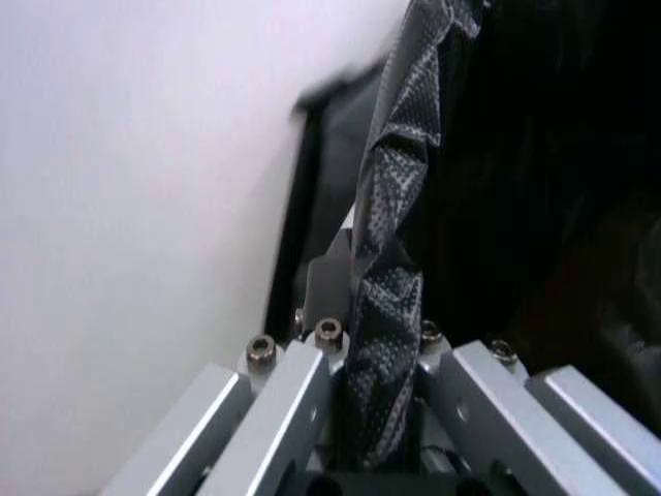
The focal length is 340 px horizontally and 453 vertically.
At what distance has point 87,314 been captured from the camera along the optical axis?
0.349 m

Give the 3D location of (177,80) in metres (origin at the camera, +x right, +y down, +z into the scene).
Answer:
(-0.158, -0.133, 0.349)

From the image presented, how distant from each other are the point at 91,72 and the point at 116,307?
180mm

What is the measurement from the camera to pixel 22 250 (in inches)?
12.16

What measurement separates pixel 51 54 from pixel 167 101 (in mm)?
96

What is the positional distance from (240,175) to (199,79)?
0.090 m

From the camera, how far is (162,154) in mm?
356

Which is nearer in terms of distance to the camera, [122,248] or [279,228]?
[122,248]

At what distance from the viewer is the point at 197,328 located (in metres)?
0.418

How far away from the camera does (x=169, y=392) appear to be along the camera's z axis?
41.6 centimetres

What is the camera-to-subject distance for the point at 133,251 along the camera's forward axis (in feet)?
1.183

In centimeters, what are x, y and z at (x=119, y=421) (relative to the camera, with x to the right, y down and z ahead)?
(-24.6, 15.1, 39.0)

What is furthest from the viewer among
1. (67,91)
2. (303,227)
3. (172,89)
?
(303,227)

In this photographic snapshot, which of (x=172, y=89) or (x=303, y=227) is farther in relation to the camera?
(x=303, y=227)

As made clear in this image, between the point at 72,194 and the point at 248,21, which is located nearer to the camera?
the point at 72,194

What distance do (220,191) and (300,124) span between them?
0.121 m

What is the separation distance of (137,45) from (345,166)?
240 millimetres

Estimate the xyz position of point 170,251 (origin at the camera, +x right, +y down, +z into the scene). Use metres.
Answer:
(-0.180, 0.002, 0.382)

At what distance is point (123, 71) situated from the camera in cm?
32.2

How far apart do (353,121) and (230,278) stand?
217 mm

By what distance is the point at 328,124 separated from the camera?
40.7cm

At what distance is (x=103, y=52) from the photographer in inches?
12.21

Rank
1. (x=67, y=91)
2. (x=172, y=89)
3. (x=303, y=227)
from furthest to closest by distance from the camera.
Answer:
(x=303, y=227) → (x=172, y=89) → (x=67, y=91)
